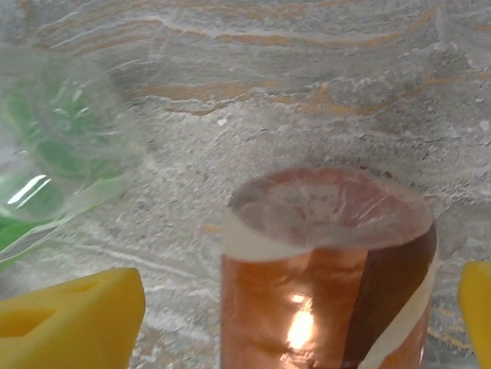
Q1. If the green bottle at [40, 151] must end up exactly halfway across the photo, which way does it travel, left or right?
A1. Right

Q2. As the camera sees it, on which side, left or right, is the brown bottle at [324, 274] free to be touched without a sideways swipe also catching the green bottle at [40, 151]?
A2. Right

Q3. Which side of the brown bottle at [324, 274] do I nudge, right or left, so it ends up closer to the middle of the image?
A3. Right

